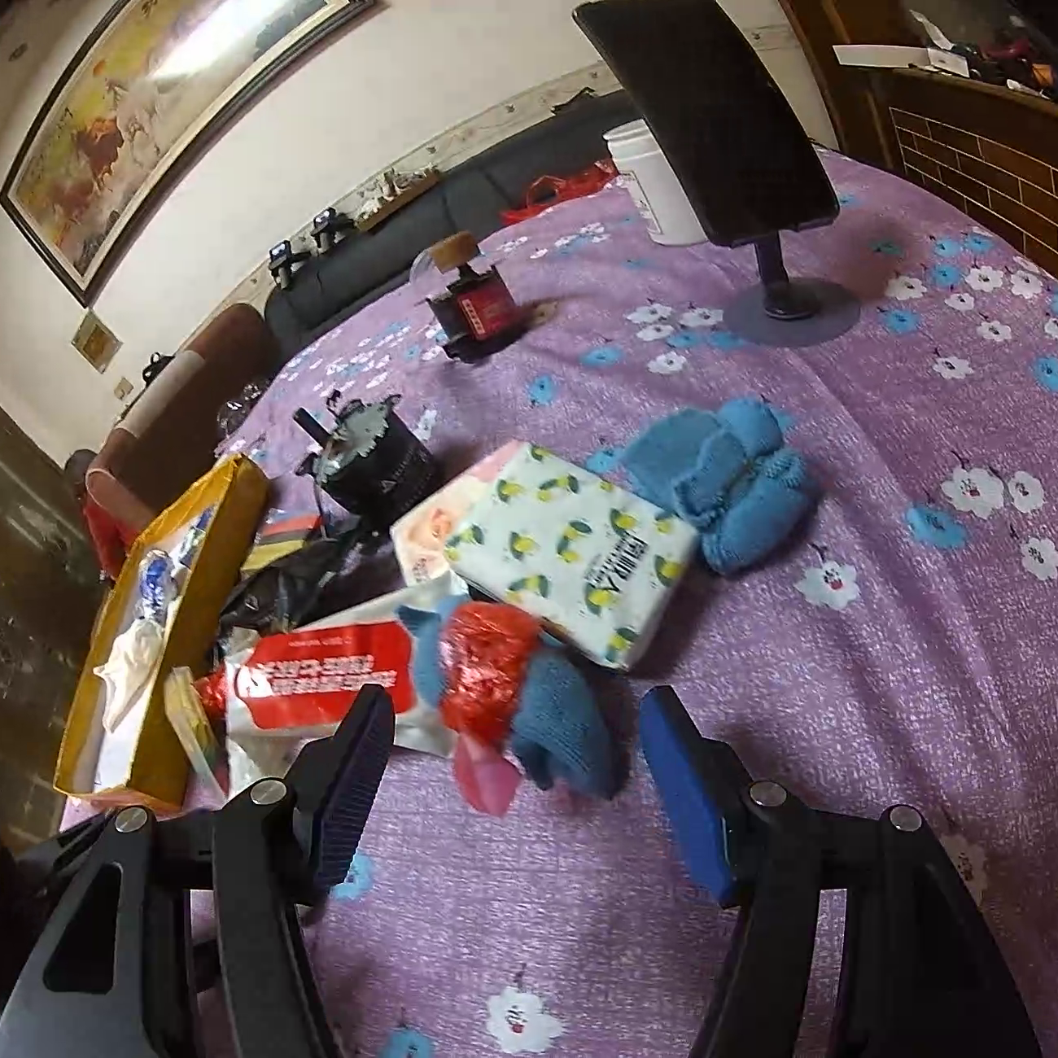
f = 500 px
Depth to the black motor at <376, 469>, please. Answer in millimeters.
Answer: 249 millimeters
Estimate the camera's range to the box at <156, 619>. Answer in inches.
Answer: 14.5 inches
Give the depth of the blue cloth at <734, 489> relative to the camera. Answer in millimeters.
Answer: 144 millimeters
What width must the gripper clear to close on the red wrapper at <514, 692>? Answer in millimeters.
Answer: 25 millimeters
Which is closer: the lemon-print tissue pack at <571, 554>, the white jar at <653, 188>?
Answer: the lemon-print tissue pack
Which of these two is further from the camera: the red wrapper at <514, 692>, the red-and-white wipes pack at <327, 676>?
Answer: the red-and-white wipes pack
